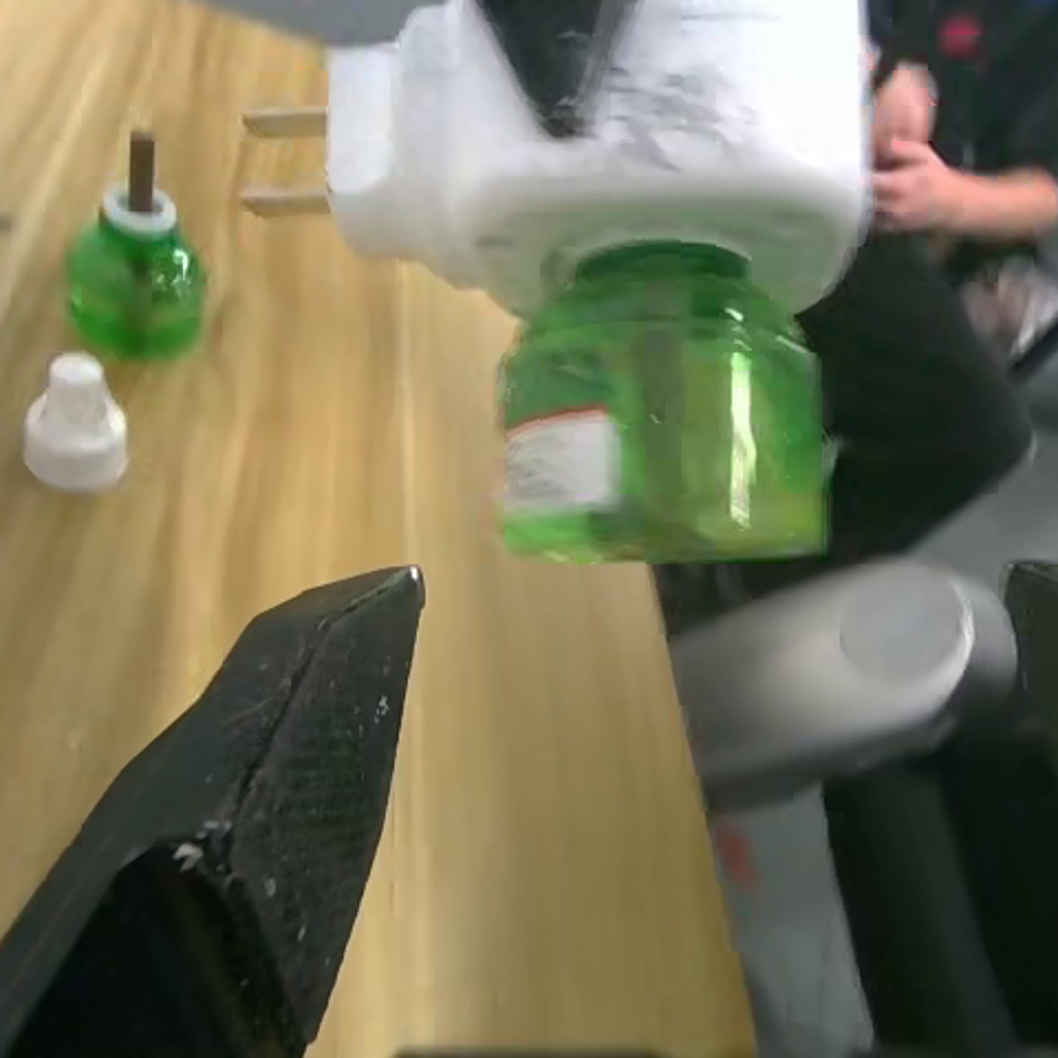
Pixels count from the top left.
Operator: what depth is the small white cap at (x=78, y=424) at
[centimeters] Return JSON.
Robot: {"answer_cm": 26.3}
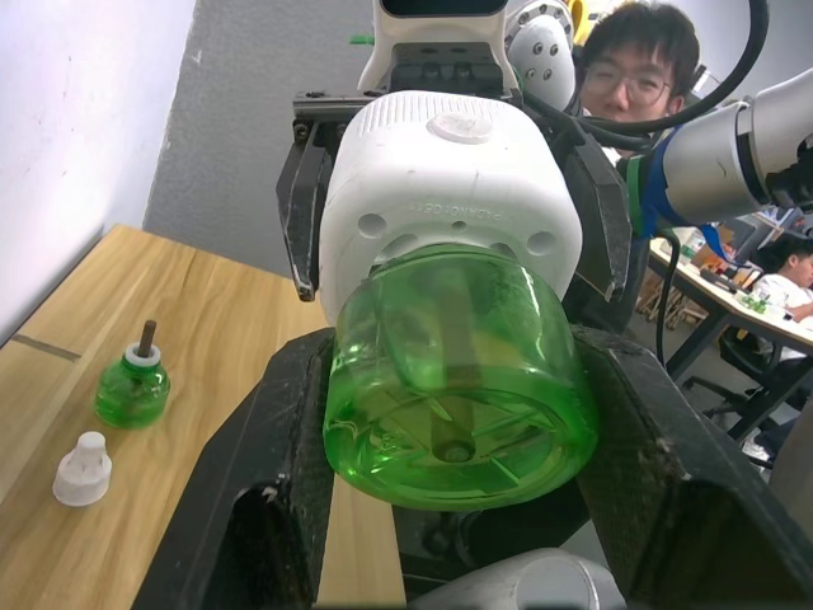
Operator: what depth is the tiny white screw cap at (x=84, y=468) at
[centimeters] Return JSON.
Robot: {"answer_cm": 27.7}
